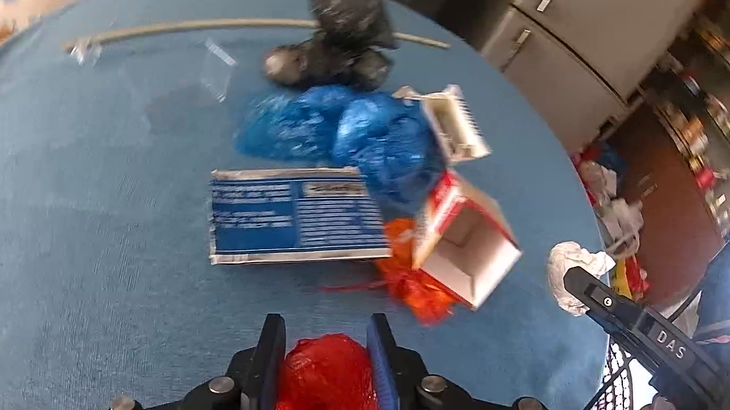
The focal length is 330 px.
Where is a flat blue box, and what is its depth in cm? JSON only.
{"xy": [294, 223], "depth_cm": 15.8}
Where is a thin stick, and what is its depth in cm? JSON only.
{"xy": [242, 23], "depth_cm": 31.6}
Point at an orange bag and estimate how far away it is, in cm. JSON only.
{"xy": [416, 284], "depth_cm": 17.8}
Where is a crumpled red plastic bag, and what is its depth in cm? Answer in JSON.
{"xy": [334, 401], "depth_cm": 9.9}
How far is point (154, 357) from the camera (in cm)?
14.1
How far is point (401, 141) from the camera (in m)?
0.19
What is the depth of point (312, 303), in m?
0.18
